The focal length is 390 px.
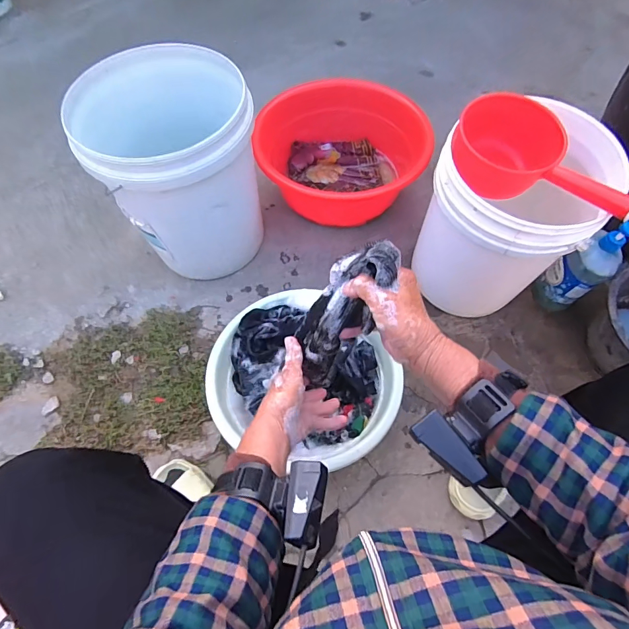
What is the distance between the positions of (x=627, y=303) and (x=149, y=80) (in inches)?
45.82

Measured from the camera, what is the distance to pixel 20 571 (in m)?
0.31

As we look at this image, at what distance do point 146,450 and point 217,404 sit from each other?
0.20 meters

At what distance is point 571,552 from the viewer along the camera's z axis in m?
0.30

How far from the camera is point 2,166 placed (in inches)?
45.72

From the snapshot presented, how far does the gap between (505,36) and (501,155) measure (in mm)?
1116

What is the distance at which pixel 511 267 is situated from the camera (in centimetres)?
82.3

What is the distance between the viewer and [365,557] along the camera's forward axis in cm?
25.7

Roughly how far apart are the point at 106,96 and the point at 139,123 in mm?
76

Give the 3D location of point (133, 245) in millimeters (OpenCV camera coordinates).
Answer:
(-481, -184, 1042)

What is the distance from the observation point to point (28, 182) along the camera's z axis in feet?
3.72

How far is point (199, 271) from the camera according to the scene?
95.2 centimetres

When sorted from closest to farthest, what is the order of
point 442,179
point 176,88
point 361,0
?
1. point 442,179
2. point 176,88
3. point 361,0

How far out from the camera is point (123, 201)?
0.78 metres

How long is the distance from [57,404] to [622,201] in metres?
1.09

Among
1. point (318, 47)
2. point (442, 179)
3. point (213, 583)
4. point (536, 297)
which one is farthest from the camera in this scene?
point (318, 47)

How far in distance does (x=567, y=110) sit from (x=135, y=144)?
83.7cm

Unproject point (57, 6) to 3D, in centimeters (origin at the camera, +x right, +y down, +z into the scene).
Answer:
(-101.1, -120.8, 153.6)

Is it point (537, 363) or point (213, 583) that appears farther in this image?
point (537, 363)

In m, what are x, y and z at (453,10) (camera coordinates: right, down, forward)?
(0.554, -1.211, 1.557)

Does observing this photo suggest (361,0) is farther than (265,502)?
Yes

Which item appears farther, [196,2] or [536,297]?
[196,2]

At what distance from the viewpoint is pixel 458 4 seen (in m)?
1.57
